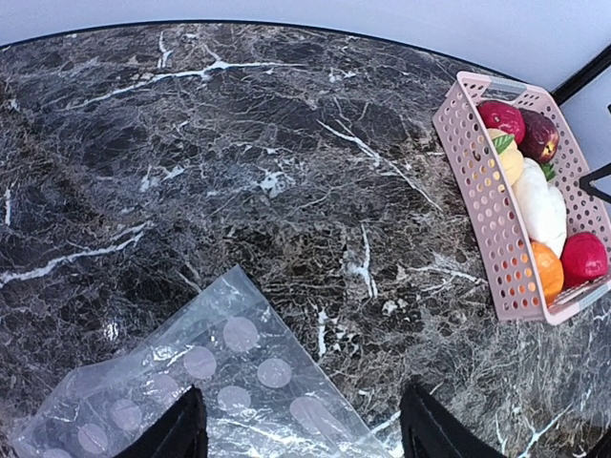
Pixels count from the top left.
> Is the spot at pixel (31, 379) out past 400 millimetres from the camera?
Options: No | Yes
No
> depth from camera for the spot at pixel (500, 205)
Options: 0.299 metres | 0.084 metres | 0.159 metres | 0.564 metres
0.299 metres
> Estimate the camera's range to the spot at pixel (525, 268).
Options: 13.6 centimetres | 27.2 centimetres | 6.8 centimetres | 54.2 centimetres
27.2 centimetres
